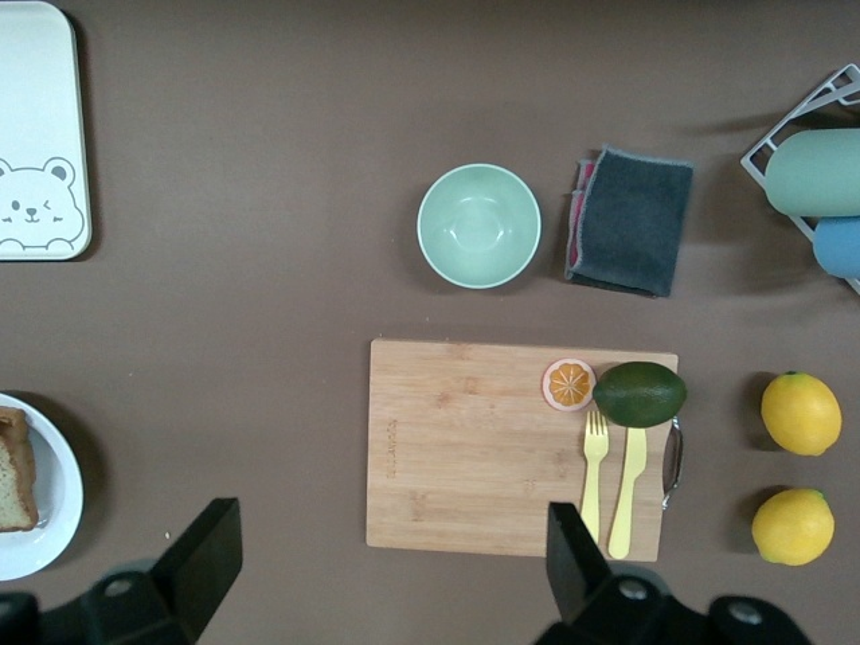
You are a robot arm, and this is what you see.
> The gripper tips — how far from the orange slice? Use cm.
42.2 centimeters.
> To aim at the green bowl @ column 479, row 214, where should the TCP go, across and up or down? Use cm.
Right: 6.2 centimeters, up: 13.0 centimeters.
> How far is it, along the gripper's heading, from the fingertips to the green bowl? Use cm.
39.9 centimeters.
